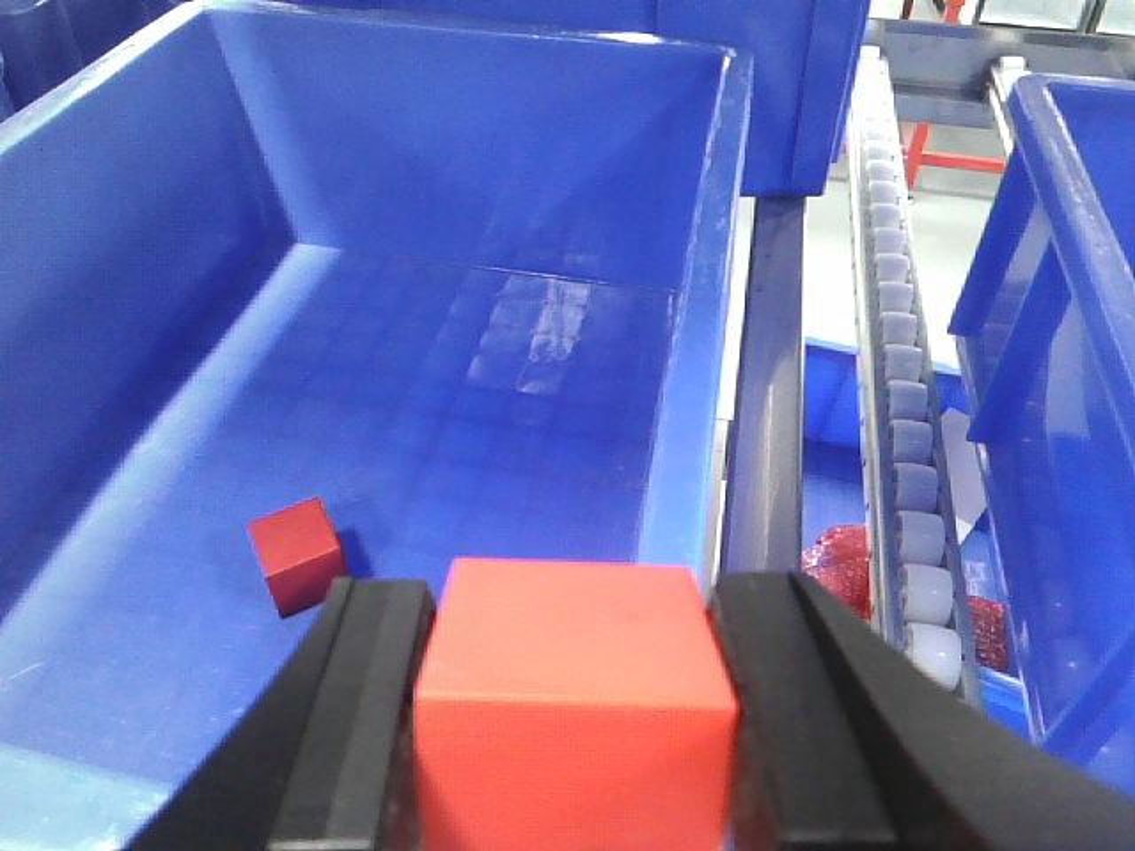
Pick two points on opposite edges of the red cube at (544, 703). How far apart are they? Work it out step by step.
True span ≈ 3.2 cm
Edges: (415, 703), (736, 703)
Span in pixels = 736 - 415 = 321 px
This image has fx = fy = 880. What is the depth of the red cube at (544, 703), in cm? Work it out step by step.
Distance from the camera = focal length × true span / span in pixels = 880 × 3.2 / 321 = 8.8 cm
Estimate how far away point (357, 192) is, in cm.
61.4
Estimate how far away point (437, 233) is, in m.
0.620
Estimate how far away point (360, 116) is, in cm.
57.6
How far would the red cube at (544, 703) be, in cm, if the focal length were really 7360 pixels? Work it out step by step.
Distance from the camera = focal length × true span / span in pixels = 7360 × 3.2 / 321 = 73.4 cm
